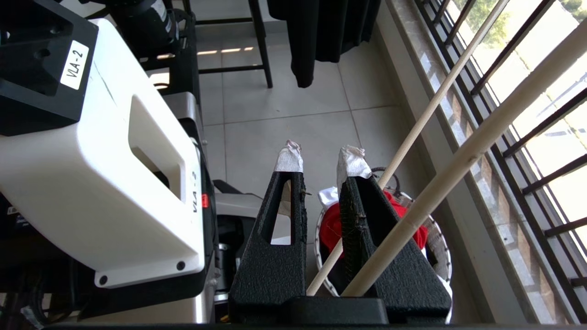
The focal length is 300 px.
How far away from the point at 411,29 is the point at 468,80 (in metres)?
0.370

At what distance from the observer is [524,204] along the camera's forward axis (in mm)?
849

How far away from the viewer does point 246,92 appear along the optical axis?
146.1 centimetres

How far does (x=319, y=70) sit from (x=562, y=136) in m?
1.025

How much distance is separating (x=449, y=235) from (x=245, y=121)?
3.182ft

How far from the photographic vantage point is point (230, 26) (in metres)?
1.670

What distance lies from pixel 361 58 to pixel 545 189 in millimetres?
1017

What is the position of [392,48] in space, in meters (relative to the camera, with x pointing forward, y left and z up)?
(1.427, -0.457, 0.558)

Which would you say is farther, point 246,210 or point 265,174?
point 265,174

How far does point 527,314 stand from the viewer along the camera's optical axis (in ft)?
2.558

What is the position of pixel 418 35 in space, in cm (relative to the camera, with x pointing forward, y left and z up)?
(124.3, -50.9, 54.4)

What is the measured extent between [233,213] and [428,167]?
804mm

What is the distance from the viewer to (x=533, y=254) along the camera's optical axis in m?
0.823

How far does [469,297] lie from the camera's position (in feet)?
3.355

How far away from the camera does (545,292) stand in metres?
0.778

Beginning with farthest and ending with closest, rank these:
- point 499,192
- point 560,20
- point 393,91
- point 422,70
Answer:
point 393,91
point 422,70
point 499,192
point 560,20

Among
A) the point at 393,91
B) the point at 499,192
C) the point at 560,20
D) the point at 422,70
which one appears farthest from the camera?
the point at 393,91

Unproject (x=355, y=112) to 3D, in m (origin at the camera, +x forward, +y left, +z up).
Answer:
(1.396, -0.273, 0.250)

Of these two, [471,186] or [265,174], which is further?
[265,174]

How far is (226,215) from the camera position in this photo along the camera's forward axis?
0.932 metres

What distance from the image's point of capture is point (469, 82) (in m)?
1.049

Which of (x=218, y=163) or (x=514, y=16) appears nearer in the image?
(x=514, y=16)

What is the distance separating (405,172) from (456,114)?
308 mm
